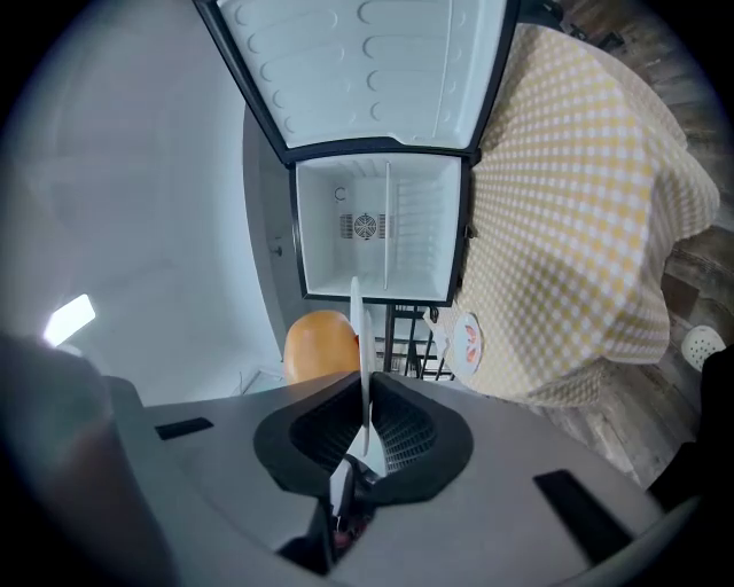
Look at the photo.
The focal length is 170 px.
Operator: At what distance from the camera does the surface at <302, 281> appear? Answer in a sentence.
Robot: The camera is 513 millimetres from the surface at <302, 281>.
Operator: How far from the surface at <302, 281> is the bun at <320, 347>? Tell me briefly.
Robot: Straight line: 436 millimetres.
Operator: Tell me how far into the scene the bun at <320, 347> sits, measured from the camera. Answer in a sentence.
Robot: The camera is 118 millimetres from the bun at <320, 347>.
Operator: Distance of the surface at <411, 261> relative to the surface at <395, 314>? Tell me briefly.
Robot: 893 millimetres
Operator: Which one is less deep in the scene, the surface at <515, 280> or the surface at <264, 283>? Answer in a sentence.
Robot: The surface at <515, 280> is nearer.
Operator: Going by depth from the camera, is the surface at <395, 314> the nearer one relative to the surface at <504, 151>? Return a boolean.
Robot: False
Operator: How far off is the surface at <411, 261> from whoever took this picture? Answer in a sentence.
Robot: It's 657 millimetres away.
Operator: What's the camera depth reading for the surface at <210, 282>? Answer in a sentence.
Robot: That's 1521 millimetres.
